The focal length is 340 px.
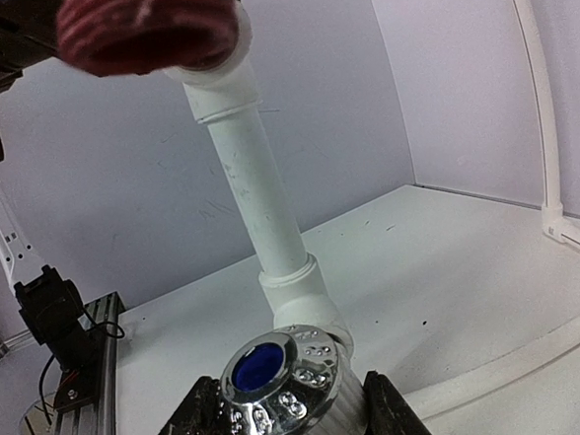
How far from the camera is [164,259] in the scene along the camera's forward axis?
634mm

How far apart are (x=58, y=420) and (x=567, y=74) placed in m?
0.69

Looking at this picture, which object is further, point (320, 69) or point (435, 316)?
point (320, 69)

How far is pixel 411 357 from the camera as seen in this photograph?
312 millimetres

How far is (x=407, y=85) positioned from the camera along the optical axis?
2.163 ft

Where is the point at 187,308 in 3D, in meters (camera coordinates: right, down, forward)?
(-0.135, 0.120, 0.426)

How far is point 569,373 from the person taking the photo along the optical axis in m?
0.22

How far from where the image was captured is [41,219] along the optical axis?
0.52 m

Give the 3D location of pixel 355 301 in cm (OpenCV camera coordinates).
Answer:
(8.5, 10.9, 42.9)

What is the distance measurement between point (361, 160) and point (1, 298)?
76.1 cm

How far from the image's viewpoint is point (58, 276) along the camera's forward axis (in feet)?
1.22

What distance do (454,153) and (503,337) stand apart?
16.67 inches

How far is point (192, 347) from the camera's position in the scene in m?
0.35

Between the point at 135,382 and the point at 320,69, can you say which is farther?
the point at 320,69

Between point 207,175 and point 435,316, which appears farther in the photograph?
point 207,175

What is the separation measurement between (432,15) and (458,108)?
0.585 feet

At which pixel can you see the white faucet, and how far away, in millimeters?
[279, 390], 77 millimeters

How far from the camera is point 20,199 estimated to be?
1.629ft
